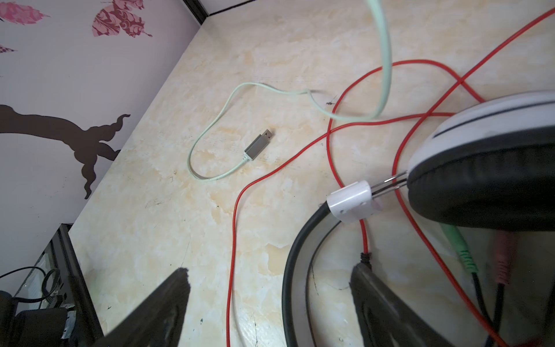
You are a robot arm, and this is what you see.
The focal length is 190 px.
If the robot exchanged the positions of the silver USB plug and the ear cup, would the ear cup appear on the right or left of the silver USB plug?
a: right b: left
b
If a line-scan sensor read this frame column by column starting from the right edge, which would it capture first, the ear cup or the silver USB plug?
a: the silver USB plug b: the ear cup
b
If the camera focused exactly on the silver USB plug, would the ear cup be blurred because it lies in front of the focus or behind the focus?
a: in front of the focus b: behind the focus
a
With only the camera's flash lighting them and equally reflective surfaces, which should I tell someone will look dimmer, the ear cup or the silver USB plug?
a: the silver USB plug b: the ear cup
a
